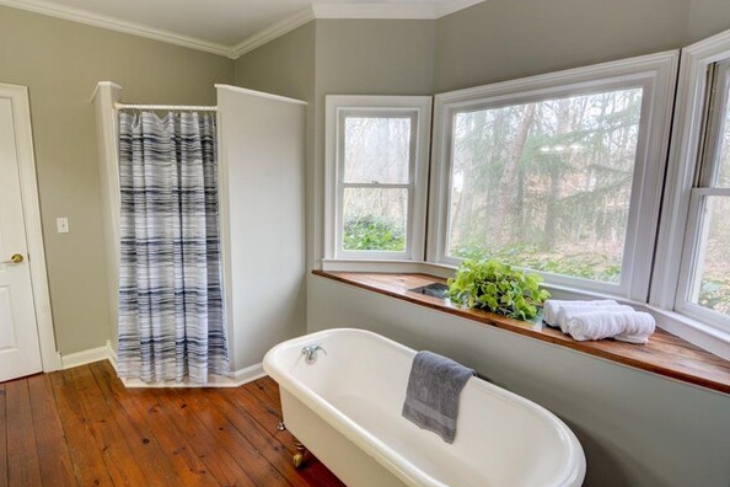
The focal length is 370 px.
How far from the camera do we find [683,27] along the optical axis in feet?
5.42

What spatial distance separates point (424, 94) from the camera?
2.58 metres

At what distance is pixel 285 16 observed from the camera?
8.65 ft

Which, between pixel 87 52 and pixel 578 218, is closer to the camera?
pixel 578 218

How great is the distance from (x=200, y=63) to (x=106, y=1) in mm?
783

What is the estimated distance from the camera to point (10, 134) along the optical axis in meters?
2.42

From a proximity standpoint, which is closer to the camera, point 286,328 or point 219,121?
point 219,121

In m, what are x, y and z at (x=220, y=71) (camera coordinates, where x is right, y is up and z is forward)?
(-1.26, 1.50, 3.27)

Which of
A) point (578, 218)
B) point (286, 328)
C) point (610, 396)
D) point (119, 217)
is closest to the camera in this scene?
point (610, 396)

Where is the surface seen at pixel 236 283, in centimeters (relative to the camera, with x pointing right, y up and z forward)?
(-87, -27, 252)

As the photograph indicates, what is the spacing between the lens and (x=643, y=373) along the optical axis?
1.42m

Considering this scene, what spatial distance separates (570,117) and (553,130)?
102mm

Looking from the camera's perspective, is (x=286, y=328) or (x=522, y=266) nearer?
(x=522, y=266)

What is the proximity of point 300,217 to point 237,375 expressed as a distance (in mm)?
1224

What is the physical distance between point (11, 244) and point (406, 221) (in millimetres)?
2716

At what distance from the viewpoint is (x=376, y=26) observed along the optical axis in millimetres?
2520

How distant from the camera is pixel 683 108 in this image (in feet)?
5.44

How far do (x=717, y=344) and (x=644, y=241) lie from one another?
53 centimetres

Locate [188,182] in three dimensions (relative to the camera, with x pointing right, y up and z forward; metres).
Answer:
(-1.14, 0.39, 2.39)

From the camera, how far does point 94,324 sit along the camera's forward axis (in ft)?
9.46

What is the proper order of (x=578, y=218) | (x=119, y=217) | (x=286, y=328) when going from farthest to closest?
(x=286, y=328) → (x=119, y=217) → (x=578, y=218)

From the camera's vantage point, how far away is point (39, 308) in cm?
264

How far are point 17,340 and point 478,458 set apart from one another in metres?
3.11
